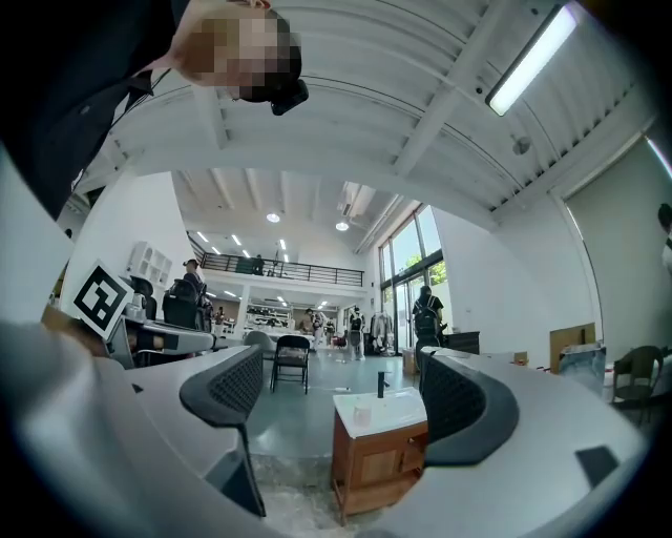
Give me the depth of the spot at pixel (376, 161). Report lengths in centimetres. 143.3 cm
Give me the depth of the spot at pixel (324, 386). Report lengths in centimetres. 210.9 cm
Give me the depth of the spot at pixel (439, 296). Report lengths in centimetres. 341.8 cm
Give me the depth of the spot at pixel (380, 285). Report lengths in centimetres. 619.1 cm
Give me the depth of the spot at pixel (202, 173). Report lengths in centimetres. 432.2 cm
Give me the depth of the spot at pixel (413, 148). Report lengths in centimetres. 117.7 cm
